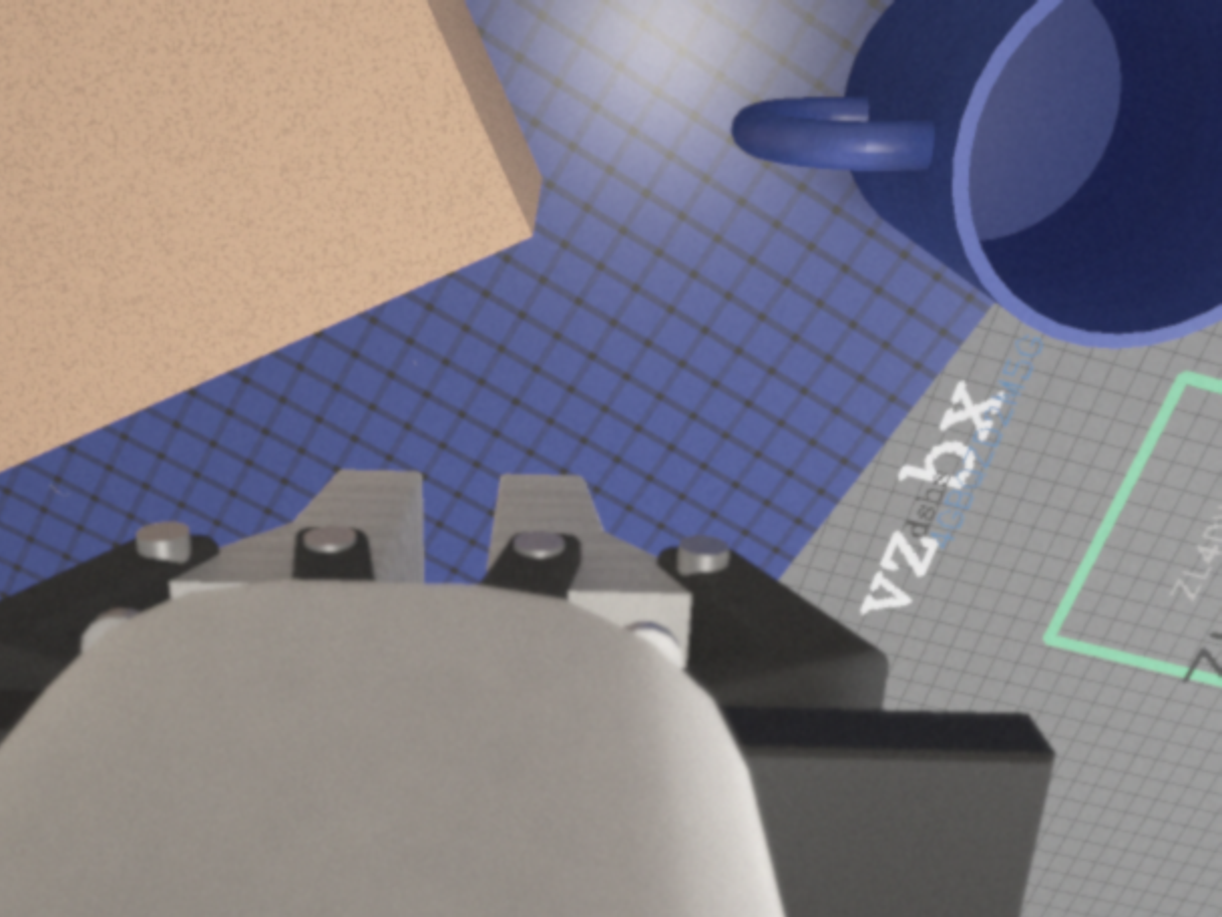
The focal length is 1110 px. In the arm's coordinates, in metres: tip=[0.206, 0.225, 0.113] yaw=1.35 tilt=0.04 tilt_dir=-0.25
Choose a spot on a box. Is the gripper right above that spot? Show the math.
Box: at (191, 194)
Going straight down, the gripper lands at: (527, 222)
Gap right in the image ≈ -0.067 m
Gap up in the image ≈ 0.019 m
Image right, in the arm's axes = (cos(yaw), sin(yaw)) = (cos(1.35), sin(1.35)) = (0.219, 0.976)
Image up, in the arm's axes = (-sin(yaw), cos(yaw)) = (-0.976, 0.219)
Move = gap right · image right + gap up · image up = -0.067 · (0.219, 0.976) + 0.019 · (-0.976, 0.219) = (-0.033, -0.061) m
New position = tip + move = (0.206, 0.225) + (-0.033, -0.061) = (0.173, 0.164) m
Distance to move = √((-0.033)² + (-0.061)²) = 0.069 m
Lined up (within 0.02 m)? 0.069 ≥ 0.02, so no
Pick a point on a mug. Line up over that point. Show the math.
Mug: at (1048, 153)
Going straight down, the gripper lands at: (527, 222)
Gap right in the image ≈ 0.142 m
Gap up in the image ≈ 0.025 m
Image right, in the arm's axes = (cos(yaw), sin(yaw)) = (cos(1.35), sin(1.35)) = (0.219, 0.976)
Image up, in the arm's axes = (-sin(yaw), cos(yaw)) = (-0.976, 0.219)
Move = gap right · image right + gap up · image up = 0.142 · (0.219, 0.976) + 0.025 · (-0.976, 0.219) = (0.007, 0.144) m
New position = tip + move = (0.206, 0.225) + (0.007, 0.144) = (0.213, 0.369) m
Distance to move = √(0.007² + 0.144²) = 0.144 m
Lined up already (within 0.02 m)? 0.144 ≥ 0.02, so no
